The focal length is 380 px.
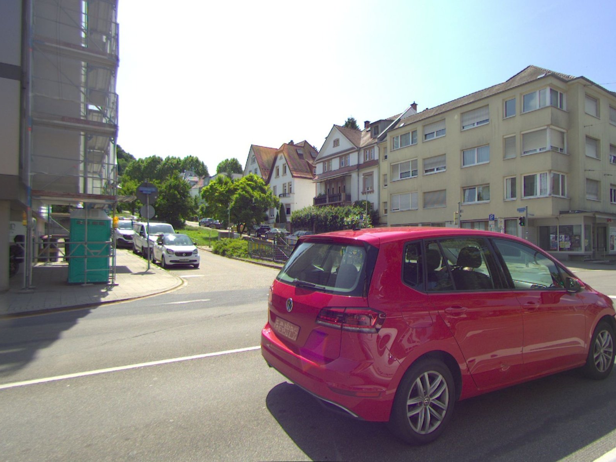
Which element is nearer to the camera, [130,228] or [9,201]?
[9,201]

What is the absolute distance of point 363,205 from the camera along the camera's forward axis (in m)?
43.0

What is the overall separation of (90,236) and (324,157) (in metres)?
42.1

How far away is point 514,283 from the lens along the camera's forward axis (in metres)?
3.52

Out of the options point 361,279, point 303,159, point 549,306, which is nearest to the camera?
point 361,279

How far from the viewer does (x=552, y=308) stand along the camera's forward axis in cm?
365

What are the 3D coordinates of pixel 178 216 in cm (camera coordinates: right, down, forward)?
(-1744, -193, 5076)

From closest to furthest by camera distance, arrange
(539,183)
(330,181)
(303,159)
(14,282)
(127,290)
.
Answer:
(127,290) → (14,282) → (539,183) → (330,181) → (303,159)

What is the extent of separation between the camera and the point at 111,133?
11.2m

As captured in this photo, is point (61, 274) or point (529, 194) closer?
point (61, 274)

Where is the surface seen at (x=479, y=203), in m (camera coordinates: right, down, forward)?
(13.47, -2.08, 29.88)

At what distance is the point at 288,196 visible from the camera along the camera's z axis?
58.7 meters

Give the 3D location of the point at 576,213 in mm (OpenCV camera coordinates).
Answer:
(18432, -1191, 26167)

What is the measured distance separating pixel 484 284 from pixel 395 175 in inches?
1399

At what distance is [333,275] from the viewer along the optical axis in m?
2.66

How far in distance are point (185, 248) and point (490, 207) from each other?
2294 centimetres

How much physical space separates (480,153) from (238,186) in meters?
20.5

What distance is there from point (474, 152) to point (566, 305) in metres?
29.9

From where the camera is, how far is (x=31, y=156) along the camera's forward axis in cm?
1064

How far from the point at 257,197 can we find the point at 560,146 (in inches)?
938

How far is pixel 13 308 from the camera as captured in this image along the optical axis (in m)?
7.51

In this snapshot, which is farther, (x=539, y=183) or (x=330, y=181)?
(x=330, y=181)

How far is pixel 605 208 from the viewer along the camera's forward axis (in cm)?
2929
